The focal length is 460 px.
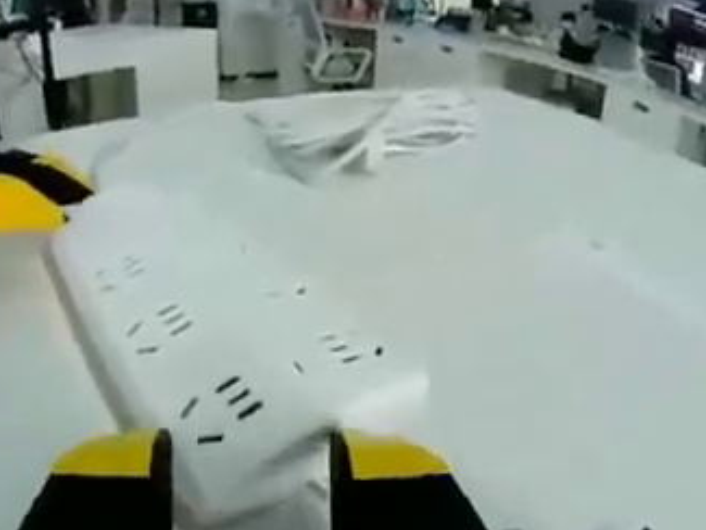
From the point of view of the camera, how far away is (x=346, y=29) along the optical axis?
2.923 m

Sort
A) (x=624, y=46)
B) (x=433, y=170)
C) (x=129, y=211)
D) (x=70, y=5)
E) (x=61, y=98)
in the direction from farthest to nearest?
(x=70, y=5) > (x=624, y=46) > (x=61, y=98) > (x=433, y=170) > (x=129, y=211)

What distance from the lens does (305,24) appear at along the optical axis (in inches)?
121.93

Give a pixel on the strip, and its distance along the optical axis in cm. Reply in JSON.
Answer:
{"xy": [213, 333], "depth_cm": 16.0}

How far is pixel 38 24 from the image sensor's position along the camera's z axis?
105.4 cm

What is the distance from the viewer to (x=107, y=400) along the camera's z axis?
0.511 feet

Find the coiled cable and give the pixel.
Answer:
[379,122]

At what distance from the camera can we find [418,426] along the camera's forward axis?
16.9 cm

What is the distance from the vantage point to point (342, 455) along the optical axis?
0.103 metres

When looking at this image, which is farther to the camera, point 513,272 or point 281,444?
point 513,272

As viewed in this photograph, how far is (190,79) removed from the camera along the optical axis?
5.740 feet

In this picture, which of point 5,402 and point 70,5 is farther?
point 70,5

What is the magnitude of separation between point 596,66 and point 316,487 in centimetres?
295.0

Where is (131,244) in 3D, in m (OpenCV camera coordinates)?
(-0.106, -0.009, 0.202)

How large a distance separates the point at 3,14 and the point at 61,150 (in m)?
1.041

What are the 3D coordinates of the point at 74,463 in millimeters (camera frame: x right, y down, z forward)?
(-58, 45, 80)

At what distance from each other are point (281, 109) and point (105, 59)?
1.445 m

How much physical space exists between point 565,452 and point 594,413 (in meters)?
0.031

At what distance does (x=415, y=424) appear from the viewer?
17.0cm
